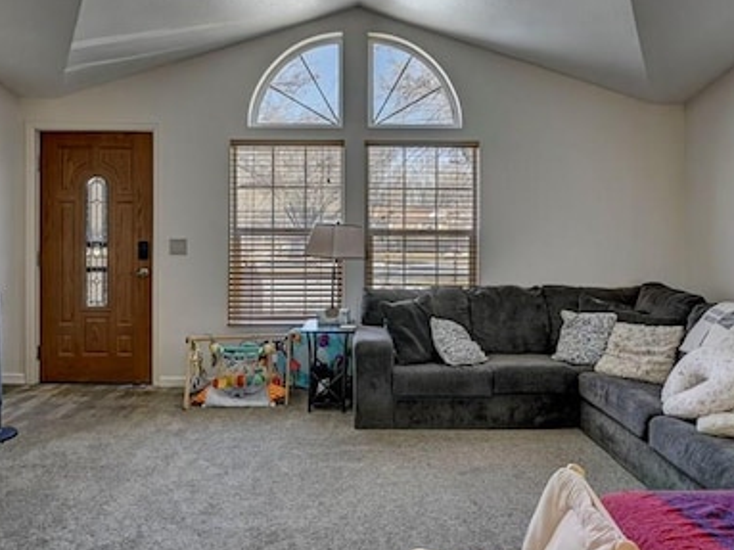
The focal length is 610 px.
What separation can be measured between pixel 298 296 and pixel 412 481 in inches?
89.6

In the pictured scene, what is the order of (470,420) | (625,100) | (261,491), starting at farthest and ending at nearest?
1. (625,100)
2. (470,420)
3. (261,491)

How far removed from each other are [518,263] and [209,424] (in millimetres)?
2708

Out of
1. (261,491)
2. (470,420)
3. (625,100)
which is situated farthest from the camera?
(625,100)

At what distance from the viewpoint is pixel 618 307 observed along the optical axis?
14.7ft

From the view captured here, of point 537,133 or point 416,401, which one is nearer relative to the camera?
point 416,401

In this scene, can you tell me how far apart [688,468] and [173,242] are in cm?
394

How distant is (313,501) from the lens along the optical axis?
2945 millimetres

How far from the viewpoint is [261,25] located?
15.6 feet

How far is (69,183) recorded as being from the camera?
16.5 feet

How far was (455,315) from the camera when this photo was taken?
4.53m

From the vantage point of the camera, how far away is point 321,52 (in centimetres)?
511

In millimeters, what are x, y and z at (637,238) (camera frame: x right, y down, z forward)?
(2222, -305, 5068)

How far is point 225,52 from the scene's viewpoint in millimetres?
5003

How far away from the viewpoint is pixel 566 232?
16.6 feet

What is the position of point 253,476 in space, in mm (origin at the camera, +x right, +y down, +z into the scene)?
(-591, 1045, 3256)

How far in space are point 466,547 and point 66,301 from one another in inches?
156

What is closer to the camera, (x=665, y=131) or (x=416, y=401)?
(x=416, y=401)

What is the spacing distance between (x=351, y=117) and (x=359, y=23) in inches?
31.4

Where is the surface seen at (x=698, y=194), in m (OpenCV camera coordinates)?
(2.59, -0.63, 4.80)

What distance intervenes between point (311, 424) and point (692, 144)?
3.67m

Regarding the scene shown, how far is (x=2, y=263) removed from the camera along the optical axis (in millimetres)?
4740

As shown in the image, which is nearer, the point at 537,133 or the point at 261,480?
the point at 261,480
